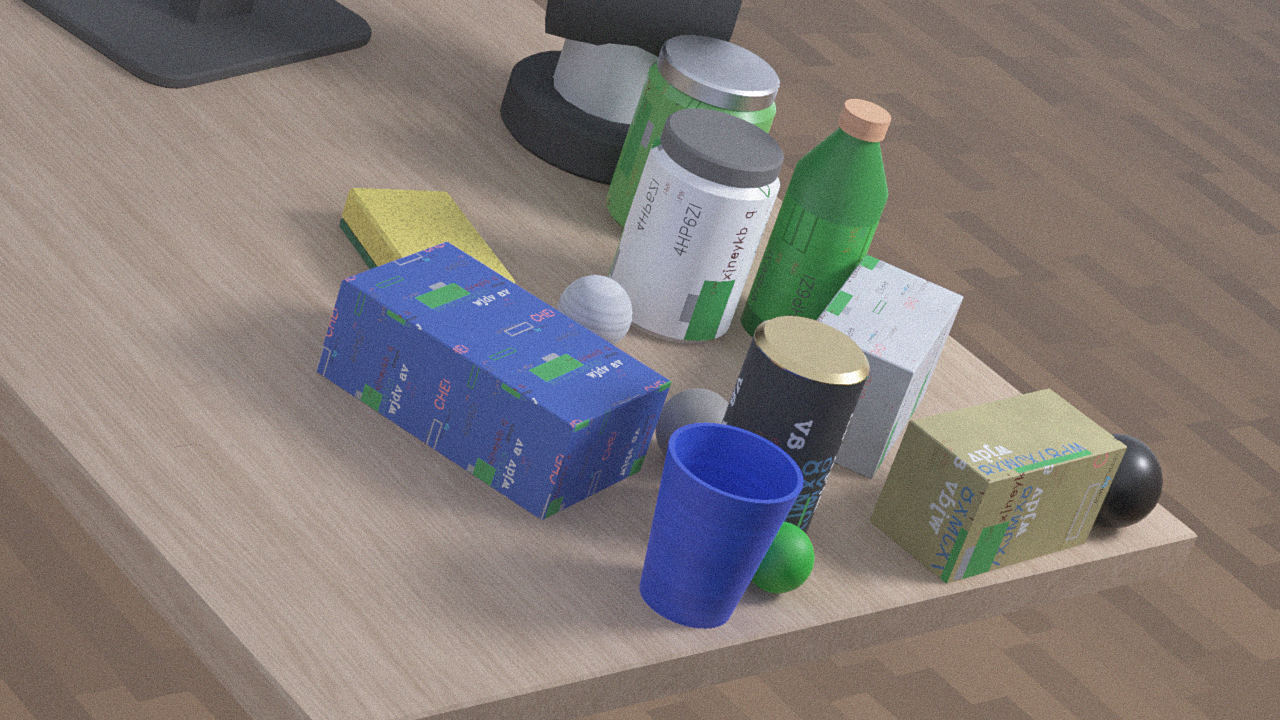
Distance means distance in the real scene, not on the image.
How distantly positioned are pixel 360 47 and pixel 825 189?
413 millimetres

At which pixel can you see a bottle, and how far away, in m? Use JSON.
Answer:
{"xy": [823, 220], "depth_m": 1.941}

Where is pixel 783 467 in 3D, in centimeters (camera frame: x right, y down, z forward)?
(7.6, 5.7, 168.5)

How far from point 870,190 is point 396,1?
48.5 cm

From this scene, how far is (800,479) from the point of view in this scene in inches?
65.68

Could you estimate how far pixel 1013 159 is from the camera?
13.810 feet

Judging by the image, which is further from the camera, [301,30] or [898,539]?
[301,30]

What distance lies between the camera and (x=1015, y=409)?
1.854 metres

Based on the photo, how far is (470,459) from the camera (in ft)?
5.730

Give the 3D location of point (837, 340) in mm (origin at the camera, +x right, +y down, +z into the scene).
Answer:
(108, -11, 1746)

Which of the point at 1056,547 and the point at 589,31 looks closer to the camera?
the point at 1056,547

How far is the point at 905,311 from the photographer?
1.910 meters

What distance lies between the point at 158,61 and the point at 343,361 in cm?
36.4

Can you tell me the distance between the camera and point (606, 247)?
2.038 meters

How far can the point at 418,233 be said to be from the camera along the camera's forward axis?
1915 millimetres

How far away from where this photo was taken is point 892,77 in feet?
14.206

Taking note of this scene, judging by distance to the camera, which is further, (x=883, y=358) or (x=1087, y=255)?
(x=1087, y=255)

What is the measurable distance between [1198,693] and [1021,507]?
142.3 centimetres
